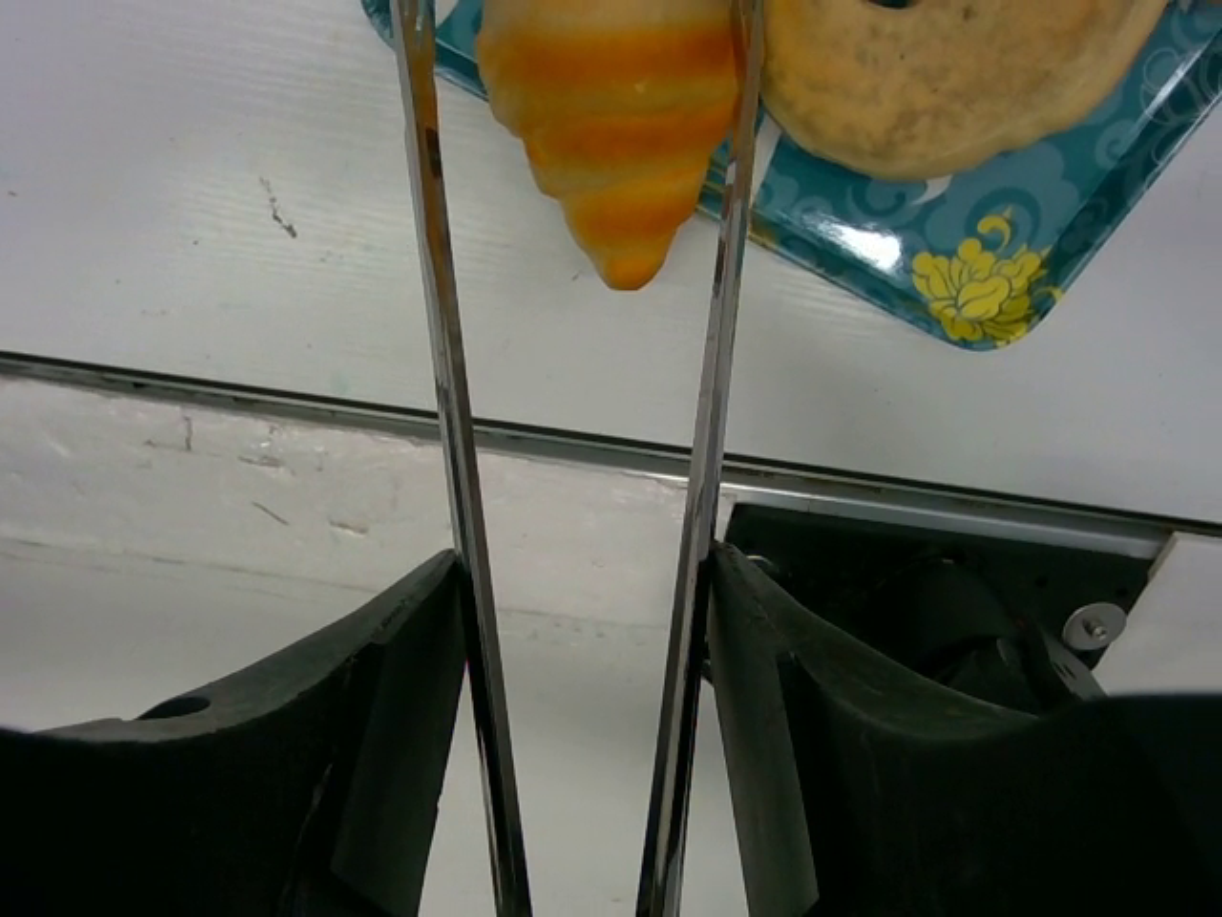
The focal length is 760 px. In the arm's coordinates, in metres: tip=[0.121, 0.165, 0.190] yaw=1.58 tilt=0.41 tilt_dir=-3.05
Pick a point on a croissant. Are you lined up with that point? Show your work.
Croissant: pixel (617, 90)
Spot straight below the gripper: (617, 321)
Error right in the image ≈ 0.004 m
Error up in the image ≈ 0.083 m
Image right, in the arm's axes = (cos(yaw), sin(yaw)) = (cos(1.58), sin(1.58)) = (-0.009, 1.000)
Image up, in the arm's axes = (-sin(yaw), cos(yaw)) = (-1.000, -0.009)
Move = error right * image right + error up * image up = 0.004 * (-0.009, 1.000) + 0.083 * (-1.000, -0.009) = (-0.083, 0.003) m
New position = tip + move = (0.121, 0.165) + (-0.083, 0.003) = (0.038, 0.168) m
Length of the move = sqrt((-0.083)^2 + 0.003^2) = 0.083 m
Lined up (within 0.02 m)? 0.083 >= 0.02, so no
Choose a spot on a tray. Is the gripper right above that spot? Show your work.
Tray: pixel (969, 256)
Spot straight below the gripper: (617, 321)
Error right in the image ≈ 0.132 m
Error up in the image ≈ 0.026 m
Image right, in the arm's axes = (cos(yaw), sin(yaw)) = (cos(1.58), sin(1.58)) = (-0.009, 1.000)
Image up, in the arm's axes = (-sin(yaw), cos(yaw)) = (-1.000, -0.009)
Move = error right * image right + error up * image up = 0.132 * (-0.009, 1.000) + 0.026 * (-1.000, -0.009) = (-0.027, 0.132) m
New position = tip + move = (0.121, 0.165) + (-0.027, 0.132) = (0.094, 0.297) m
Length of the move = sqrt((-0.027)^2 + 0.132^2) = 0.135 m
Lined up (within 0.02 m)? 0.135 >= 0.02, so no
